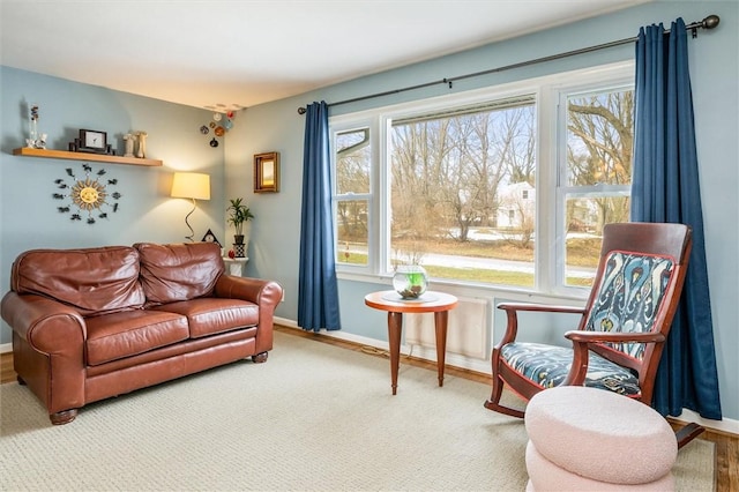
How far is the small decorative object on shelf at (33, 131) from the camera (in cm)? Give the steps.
Edges: (37, 105), (32, 148)
Real span ≈ 37.6 cm
Span in the image = √((37 - 32)² + (148 - 105)²) = 43 px
Focal length ≈ 450 px
Depth = focal length × real span / span in the image = 450 × 37.6 / 43 = 393.5 cm
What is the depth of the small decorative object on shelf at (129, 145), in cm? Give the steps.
Edges: (129, 133), (129, 157)
Real span ≈ 23.7 cm
Span in the image = 157 - 133 = 24 px
Depth = focal length × real span / span in the image = 450 × 23.7 / 24 = 444.4 cm
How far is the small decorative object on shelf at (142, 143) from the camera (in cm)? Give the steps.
Edges: (141, 131), (141, 158)
Real span ≈ 27.2 cm
Span in the image = 158 - 131 = 27 px
Depth = focal length × real span / span in the image = 450 × 27.2 / 27 = 453.3 cm
